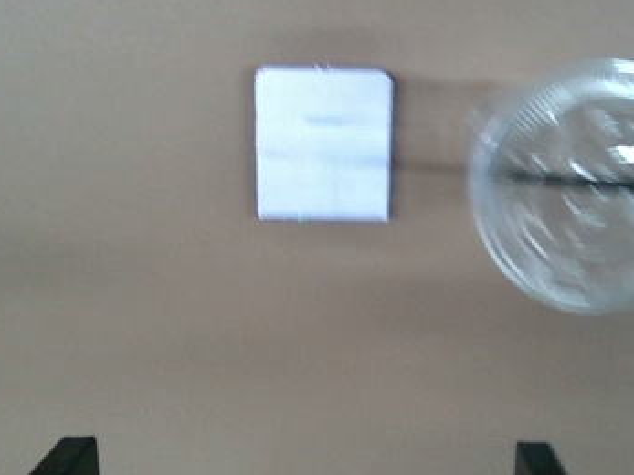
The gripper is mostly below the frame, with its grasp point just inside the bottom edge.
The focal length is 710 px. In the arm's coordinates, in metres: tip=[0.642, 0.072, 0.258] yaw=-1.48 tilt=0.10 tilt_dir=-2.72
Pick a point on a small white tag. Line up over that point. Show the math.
Small white tag: pixel (322, 117)
Where the gripper would land: (323, 218)
Gap right in the picture ~ 0.000 m
Gap up in the picture ~ 0.057 m
Picture right, in the arm's axes = (cos(yaw), sin(yaw)) = (cos(-1.48), sin(-1.48)) = (0.091, -0.996)
Picture up, in the arm's axes = (-sin(yaw), cos(yaw)) = (0.996, 0.091)
Move = gap right * picture right + gap up * picture up = 0.000 * (0.091, -0.996) + 0.057 * (0.996, 0.091) = (0.057, 0.005) m
Target = tip + move = (0.642, 0.072) + (0.057, 0.005) = (0.699, 0.077) m
Length of the move = sqrt(0.057**2 + 0.005**2) = 0.057 m
Lined up before the move (within 0.02 m)? 0.057 >= 0.02, so no
